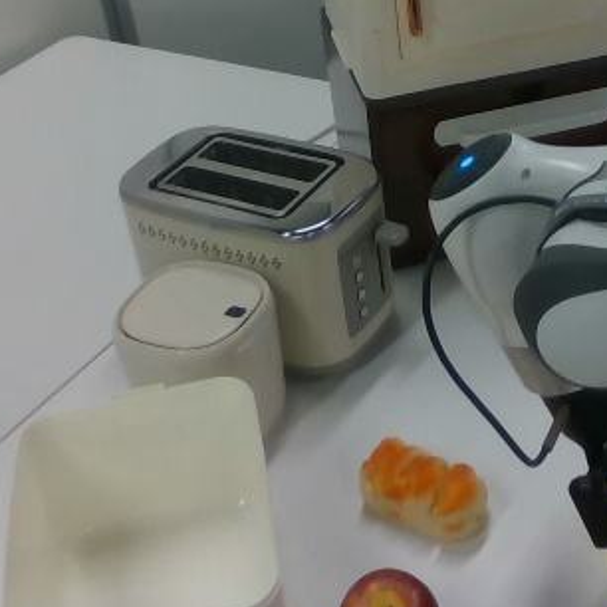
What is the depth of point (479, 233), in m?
0.78
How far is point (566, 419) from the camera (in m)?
0.86
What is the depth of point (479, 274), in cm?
80.2
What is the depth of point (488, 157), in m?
0.78
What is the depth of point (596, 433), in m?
0.86
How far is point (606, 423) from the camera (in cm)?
85.5
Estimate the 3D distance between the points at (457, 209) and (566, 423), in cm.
19.5
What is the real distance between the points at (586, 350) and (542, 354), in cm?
3.1
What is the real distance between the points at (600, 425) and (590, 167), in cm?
20.3
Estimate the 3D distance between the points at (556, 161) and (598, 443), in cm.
22.2
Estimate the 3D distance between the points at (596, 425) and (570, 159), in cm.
20.5
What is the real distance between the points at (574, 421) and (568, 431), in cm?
1.5
